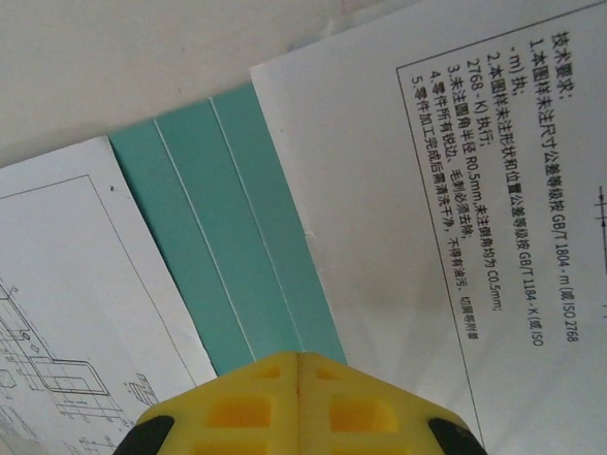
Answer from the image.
Prompt: checking depth order, point (426, 372) or point (378, 39) nearer the camera?
Response: Point (378, 39).

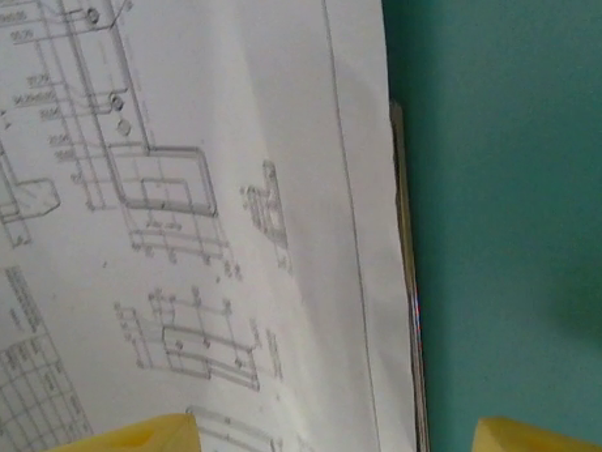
Prompt: checking depth order, point (473, 383) or point (425, 3) nearer the camera?
Response: Point (425, 3).

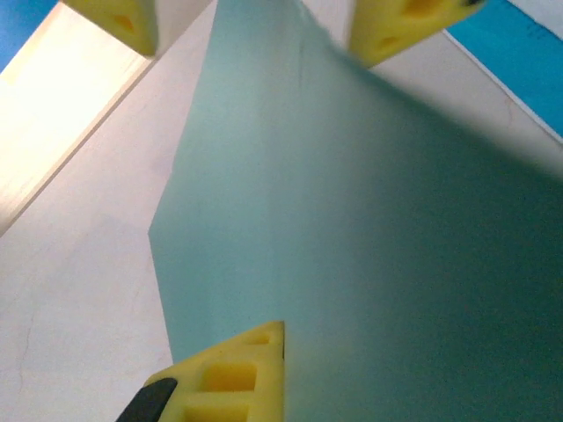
Prompt: checking depth order, point (401, 197) or point (390, 25) nearer the camera?
Response: Point (390, 25).

